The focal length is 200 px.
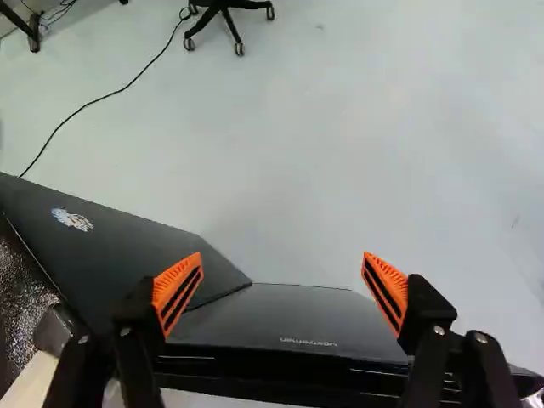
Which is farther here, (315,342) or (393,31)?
(393,31)

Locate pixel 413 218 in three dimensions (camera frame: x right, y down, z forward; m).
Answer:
(0.654, 0.028, 0.997)

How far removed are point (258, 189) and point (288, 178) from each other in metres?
0.176

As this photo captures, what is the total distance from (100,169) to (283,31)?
4.976 feet

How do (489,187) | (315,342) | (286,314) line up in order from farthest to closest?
1. (489,187)
2. (286,314)
3. (315,342)

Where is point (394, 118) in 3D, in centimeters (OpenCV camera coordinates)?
(64.7, -53.5, 114.4)

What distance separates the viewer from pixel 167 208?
113.6cm

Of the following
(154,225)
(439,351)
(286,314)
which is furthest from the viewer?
(154,225)

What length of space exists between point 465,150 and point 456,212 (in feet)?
1.151

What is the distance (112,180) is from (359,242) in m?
1.457

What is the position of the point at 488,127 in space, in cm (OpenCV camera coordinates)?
(112.9, -46.4, 107.5)

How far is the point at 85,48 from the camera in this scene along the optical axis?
1538 mm

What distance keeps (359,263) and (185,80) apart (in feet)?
5.168

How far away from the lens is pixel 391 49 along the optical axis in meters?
1.264

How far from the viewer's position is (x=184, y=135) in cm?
125.7

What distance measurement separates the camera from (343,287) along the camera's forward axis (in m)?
0.949

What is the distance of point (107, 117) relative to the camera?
4.403 feet

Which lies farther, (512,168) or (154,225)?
(512,168)

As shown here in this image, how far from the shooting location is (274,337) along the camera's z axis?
0.857 ft

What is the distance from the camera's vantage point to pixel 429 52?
1229mm

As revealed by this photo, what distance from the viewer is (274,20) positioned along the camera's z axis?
4.680 feet

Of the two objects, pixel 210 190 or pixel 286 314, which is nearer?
pixel 286 314

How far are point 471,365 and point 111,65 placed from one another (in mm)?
2242
